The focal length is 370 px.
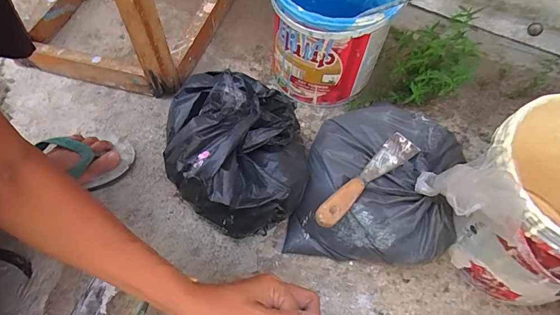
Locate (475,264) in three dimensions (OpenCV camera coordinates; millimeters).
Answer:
(229, 127, 474)

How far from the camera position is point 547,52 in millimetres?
684

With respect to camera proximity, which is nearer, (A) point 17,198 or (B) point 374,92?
(A) point 17,198

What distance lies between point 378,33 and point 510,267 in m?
0.323

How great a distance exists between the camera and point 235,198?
0.456 metres

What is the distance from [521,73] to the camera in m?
0.689

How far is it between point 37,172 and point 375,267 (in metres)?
0.424

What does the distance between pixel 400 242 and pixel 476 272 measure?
10.3cm

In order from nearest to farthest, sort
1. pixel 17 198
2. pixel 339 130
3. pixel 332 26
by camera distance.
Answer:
pixel 17 198 → pixel 332 26 → pixel 339 130

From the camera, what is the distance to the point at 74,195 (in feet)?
1.057

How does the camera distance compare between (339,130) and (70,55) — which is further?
(70,55)

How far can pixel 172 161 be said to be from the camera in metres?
0.479

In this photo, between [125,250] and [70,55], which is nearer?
[125,250]

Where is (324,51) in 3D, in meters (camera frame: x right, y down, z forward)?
(0.062, -0.153, 0.541)

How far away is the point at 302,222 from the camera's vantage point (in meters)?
0.515

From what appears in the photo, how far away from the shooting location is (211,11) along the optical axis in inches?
27.28

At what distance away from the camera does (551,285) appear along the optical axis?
420 mm

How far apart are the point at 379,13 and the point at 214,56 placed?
32.6 cm

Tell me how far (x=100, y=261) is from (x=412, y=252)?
0.346 meters

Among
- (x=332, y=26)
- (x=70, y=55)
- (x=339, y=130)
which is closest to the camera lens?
(x=332, y=26)

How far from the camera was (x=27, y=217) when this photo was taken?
30.1 cm

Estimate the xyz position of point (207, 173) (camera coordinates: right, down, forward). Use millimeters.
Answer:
(-90, 20, 449)

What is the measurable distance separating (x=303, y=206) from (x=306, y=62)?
22.1 centimetres
